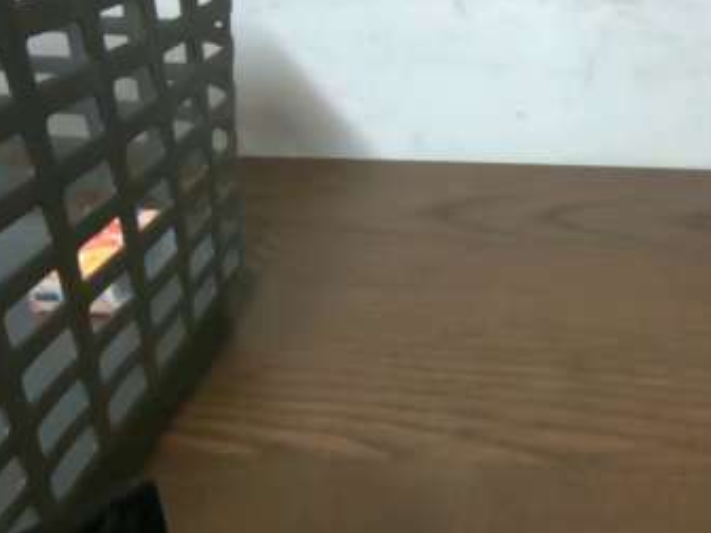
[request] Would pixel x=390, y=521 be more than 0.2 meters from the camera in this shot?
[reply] yes
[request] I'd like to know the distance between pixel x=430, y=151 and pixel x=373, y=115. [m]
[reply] 0.059 meters
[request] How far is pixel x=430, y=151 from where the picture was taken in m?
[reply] 0.617 meters
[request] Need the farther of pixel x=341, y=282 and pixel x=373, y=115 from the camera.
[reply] pixel x=373, y=115
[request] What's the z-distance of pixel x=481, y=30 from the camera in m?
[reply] 0.554 meters
